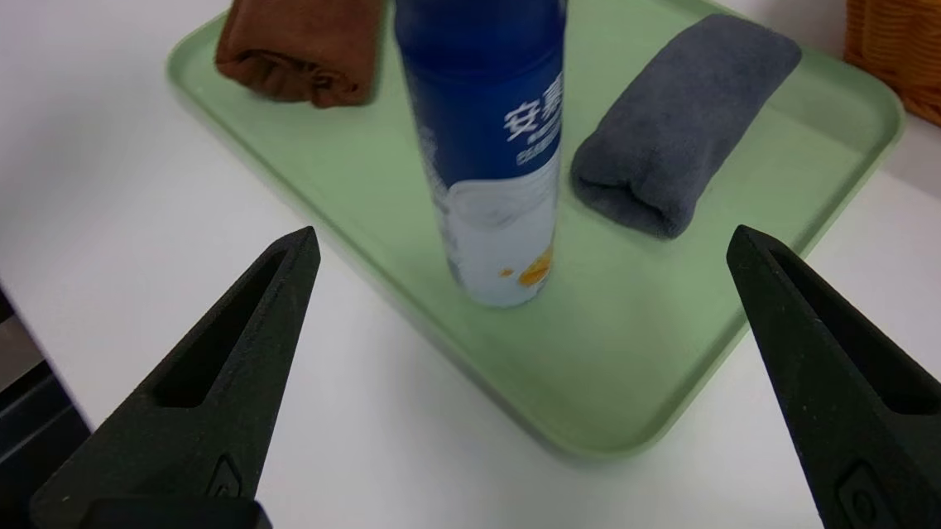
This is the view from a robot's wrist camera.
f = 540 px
Would cropping away the right half of the photo leave the dark grey towel at <671, 129> in it?
=> no
Should a rope on the dark grey towel at <671, 129> be pulled rightwards to centre it in the frame?
=> no
